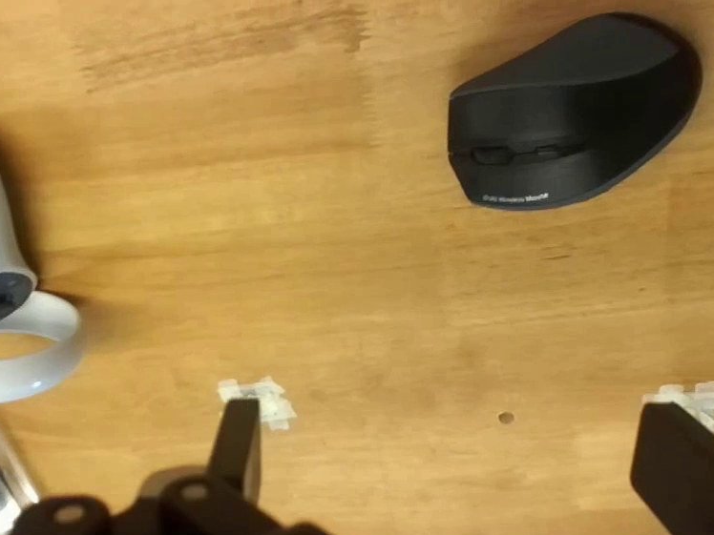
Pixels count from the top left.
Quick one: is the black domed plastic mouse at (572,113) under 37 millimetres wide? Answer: No
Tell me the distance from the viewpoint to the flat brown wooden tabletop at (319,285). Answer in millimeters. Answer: 392 millimetres
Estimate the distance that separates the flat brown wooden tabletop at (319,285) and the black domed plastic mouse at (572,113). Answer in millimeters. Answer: 160 millimetres
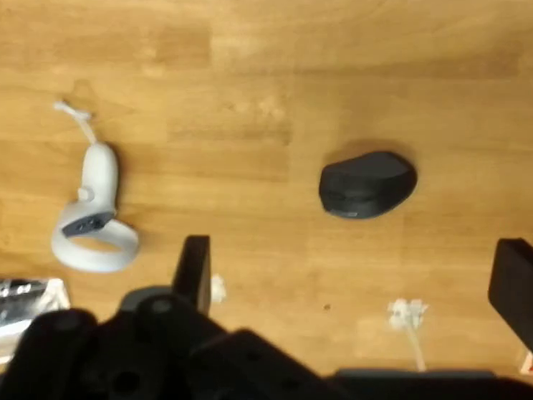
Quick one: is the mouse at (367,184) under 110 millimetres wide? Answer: Yes
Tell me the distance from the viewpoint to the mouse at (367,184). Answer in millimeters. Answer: 546 millimetres
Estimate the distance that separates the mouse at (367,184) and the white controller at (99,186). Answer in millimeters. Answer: 291 millimetres
